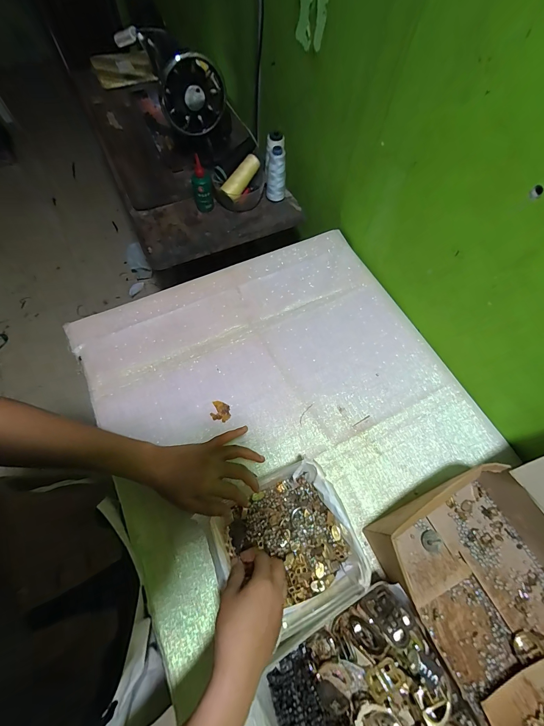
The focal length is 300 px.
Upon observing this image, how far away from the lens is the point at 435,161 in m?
0.431

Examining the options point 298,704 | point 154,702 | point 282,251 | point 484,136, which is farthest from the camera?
point 282,251

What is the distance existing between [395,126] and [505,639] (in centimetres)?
73.3

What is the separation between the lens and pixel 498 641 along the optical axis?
1.283ft

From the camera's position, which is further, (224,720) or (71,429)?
(71,429)

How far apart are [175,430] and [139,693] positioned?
33.7 cm

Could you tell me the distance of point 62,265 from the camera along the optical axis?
58.80 inches

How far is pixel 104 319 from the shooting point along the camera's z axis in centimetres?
58.4

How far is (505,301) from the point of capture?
415 mm

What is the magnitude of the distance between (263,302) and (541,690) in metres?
0.667

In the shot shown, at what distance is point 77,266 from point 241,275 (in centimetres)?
129.1

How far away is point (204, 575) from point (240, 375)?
0.304m

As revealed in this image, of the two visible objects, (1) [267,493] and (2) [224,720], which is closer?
(2) [224,720]

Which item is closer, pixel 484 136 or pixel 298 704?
pixel 298 704

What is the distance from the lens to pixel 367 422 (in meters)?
0.518

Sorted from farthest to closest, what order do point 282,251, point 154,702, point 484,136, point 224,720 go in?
point 282,251 → point 154,702 → point 484,136 → point 224,720

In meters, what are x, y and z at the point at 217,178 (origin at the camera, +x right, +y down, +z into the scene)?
(-0.124, -0.417, 0.683)

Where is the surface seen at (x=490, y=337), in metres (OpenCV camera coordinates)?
(0.334, -0.038, 0.460)

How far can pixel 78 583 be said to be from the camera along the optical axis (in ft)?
0.822

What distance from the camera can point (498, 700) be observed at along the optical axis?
35.2 centimetres

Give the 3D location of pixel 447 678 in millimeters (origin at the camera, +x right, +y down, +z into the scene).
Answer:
(183, 328, 314)

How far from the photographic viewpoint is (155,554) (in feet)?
1.399

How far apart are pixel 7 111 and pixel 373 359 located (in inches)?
93.47
